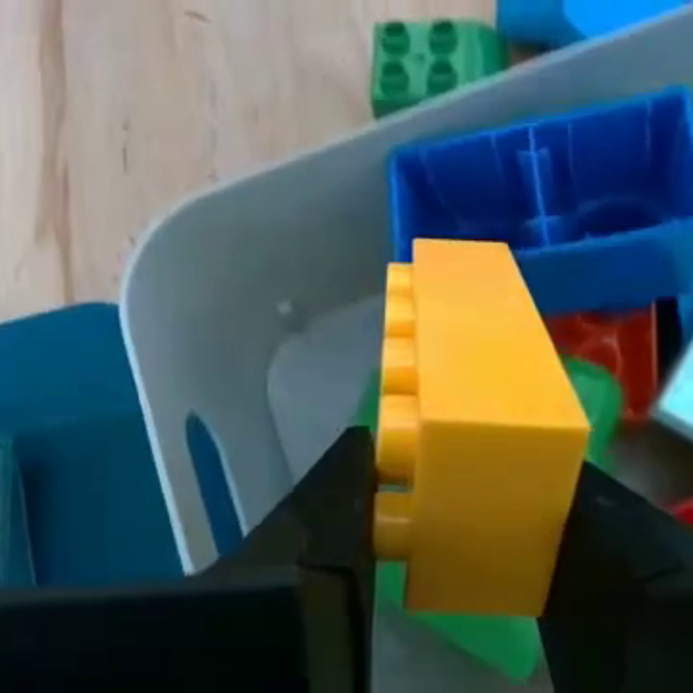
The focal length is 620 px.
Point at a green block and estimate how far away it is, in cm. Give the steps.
Location: (437, 54)
Edge pixels: (375, 69), (505, 64)
Size in pixels = sqrt((505 - 375)^2 + (69 - 64)^2) = 130 px
Real size ≈ 4.6 cm
Distance from the camera = focal length * real size / size in pixels = 620 * 4.6 / 130 = 21.9 cm
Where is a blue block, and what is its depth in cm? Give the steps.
Location: (580, 185)
Edge pixels: (530, 121), (572, 311)
Size in pixels = sqrt((572 - 530)^2 + (311 - 121)^2) = 195 px
Real size ≈ 4.3 cm
Distance from the camera = focal length * real size / size in pixels = 620 * 4.3 / 195 = 13.7 cm
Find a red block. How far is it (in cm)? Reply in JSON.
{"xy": [609, 339], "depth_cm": 16.2}
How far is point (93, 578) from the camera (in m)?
0.191
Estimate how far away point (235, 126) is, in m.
0.229
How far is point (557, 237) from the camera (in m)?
0.142
